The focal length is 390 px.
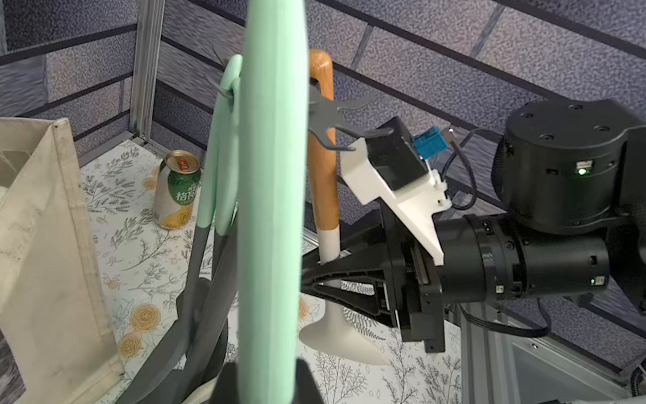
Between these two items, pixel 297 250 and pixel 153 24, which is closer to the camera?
pixel 297 250

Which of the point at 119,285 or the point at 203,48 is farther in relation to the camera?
the point at 203,48

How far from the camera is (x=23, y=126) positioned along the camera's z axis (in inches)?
9.79

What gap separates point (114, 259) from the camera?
0.541 m

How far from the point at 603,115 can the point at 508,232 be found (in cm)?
8.7

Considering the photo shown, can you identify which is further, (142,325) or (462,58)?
(462,58)

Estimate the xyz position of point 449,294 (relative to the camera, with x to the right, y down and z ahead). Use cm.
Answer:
(8.4, 5.8, 29.6)

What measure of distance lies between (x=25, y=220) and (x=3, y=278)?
3.6cm

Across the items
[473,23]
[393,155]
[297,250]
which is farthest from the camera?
[473,23]

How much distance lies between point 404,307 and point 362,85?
0.429 metres

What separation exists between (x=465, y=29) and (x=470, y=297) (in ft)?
1.347

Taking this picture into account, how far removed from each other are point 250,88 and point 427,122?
63.3cm

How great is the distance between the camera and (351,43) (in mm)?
617

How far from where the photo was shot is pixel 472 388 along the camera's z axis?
649mm

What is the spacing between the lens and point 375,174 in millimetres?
251

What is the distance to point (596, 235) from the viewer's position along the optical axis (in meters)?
0.285

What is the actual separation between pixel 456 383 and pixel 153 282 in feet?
1.532

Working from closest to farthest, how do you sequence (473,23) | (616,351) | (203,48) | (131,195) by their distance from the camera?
(473,23) → (131,195) → (203,48) → (616,351)

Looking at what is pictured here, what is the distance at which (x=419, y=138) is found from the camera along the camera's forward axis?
25.2 centimetres

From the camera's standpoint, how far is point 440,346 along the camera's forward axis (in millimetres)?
294

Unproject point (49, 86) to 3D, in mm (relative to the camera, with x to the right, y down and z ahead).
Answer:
(-432, -170, 536)

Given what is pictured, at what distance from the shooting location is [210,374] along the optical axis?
34.4 cm

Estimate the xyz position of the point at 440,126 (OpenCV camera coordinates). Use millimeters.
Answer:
(180, -116, 649)
